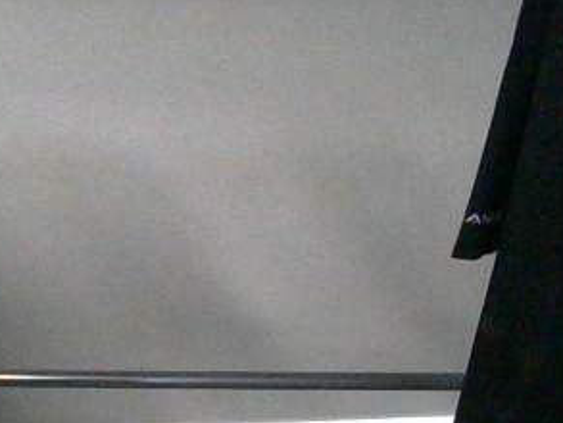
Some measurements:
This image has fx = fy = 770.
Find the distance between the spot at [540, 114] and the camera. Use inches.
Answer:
25.5 inches.
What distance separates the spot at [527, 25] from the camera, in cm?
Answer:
64.7 centimeters.
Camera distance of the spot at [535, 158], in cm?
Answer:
66.1 centimeters.
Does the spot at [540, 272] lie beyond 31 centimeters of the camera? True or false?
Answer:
True.
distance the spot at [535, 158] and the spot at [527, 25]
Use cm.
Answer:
10.6 centimeters.
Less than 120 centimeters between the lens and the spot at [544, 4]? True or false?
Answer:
True.
